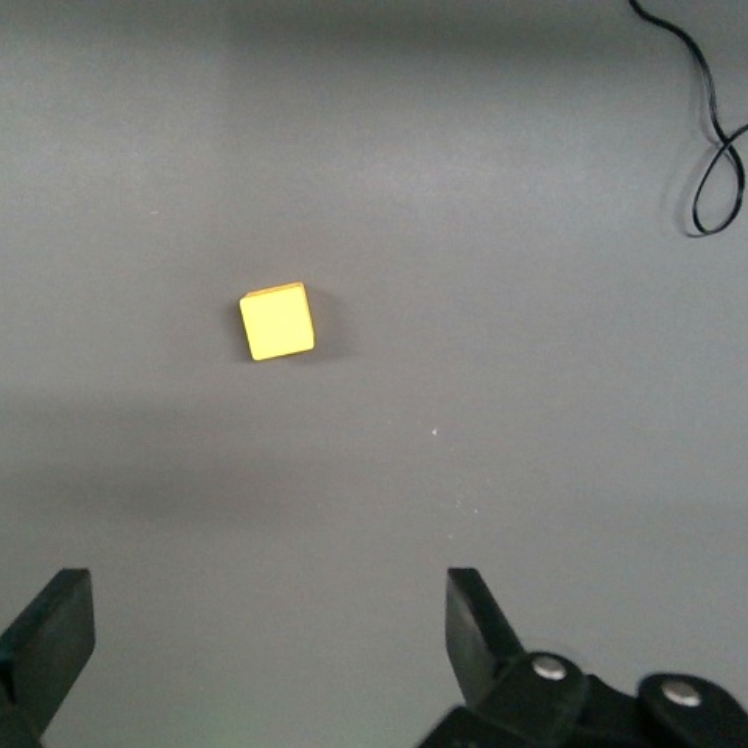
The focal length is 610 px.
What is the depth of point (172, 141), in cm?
49.7
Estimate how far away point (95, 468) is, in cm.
56.2
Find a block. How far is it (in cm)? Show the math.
Position in the image: (278, 323)
Edge pixels: (244, 330), (312, 314)
Size in pixels = sqrt((312 - 244)^2 + (330 - 314)^2) = 70 px
True size ≈ 5.5 cm
Depth = focal length * true size / size in pixels = 610 * 5.5 / 70 = 47.9 cm
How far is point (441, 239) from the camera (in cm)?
50.9
